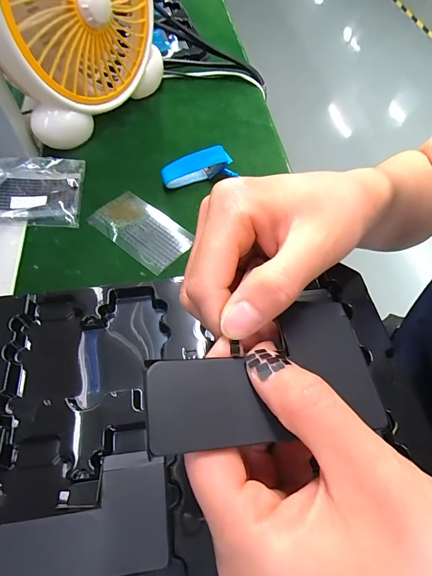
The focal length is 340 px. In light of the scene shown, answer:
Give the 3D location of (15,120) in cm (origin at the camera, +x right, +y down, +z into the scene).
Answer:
(-20.8, -17.3, 35.0)

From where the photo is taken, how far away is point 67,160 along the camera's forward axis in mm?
387

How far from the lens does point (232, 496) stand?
10.4cm

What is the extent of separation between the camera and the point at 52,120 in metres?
0.384

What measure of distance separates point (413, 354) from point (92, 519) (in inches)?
9.46

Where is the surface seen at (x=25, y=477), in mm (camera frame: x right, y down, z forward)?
(-115, 114, 203)

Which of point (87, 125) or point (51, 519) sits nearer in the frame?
point (51, 519)

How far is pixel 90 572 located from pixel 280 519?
0.143 meters

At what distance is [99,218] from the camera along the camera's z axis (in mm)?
357

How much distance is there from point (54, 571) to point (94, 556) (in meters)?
0.021

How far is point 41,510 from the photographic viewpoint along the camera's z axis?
7.61 inches

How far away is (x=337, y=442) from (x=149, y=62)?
50.1 cm

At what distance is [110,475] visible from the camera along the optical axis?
202 mm

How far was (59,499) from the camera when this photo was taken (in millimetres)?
197

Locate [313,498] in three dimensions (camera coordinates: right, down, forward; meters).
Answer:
(0.030, 0.065, 0.104)

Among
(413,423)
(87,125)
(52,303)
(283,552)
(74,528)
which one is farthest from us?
(87,125)

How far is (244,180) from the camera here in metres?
0.149

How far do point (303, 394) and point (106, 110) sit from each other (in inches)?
17.21

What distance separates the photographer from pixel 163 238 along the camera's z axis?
0.344 meters

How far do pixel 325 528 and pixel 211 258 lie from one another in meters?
0.099

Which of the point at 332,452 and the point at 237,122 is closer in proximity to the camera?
the point at 332,452

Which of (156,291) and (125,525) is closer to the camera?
(125,525)

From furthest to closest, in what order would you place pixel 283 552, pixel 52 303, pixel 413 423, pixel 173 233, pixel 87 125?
pixel 87 125, pixel 173 233, pixel 52 303, pixel 413 423, pixel 283 552
